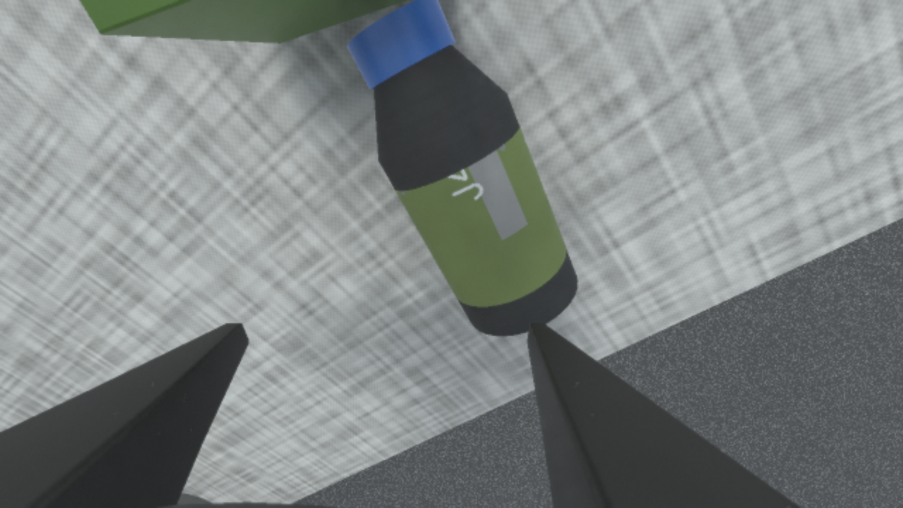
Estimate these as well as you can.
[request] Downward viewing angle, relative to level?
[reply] 61°.
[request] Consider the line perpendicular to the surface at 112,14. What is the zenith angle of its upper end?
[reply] 0°.
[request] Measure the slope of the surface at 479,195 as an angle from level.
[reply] 12°.
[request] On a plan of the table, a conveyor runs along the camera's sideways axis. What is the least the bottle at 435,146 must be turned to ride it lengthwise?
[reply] 64°.
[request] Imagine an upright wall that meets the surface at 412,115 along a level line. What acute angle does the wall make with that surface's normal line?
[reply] 28°.
